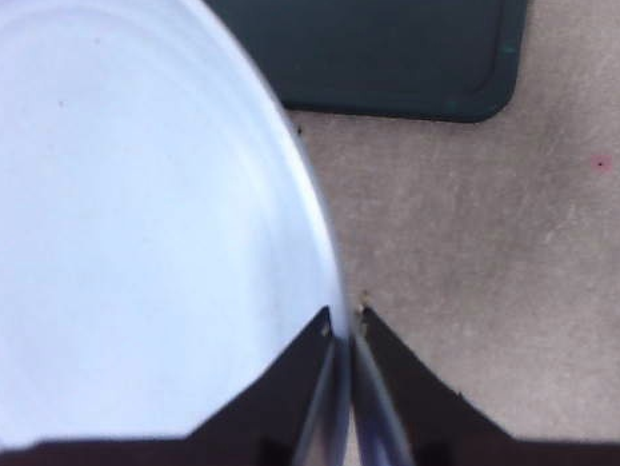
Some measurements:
<question>Identify whichever of the point at (276, 390) and the point at (408, 100) lies farther from the camera.</question>
<answer>the point at (408, 100)</answer>
<question>Between the point at (216, 355) and the point at (239, 437), which is further from where the shot was taken?</question>
<answer>the point at (216, 355)</answer>
<question>Range to the point at (294, 439) (cm)?</question>
<answer>8.1 cm</answer>
<question>In this picture, how far from the camera is the point at (279, 267) (cm)?</question>
<answer>15.5 cm</answer>
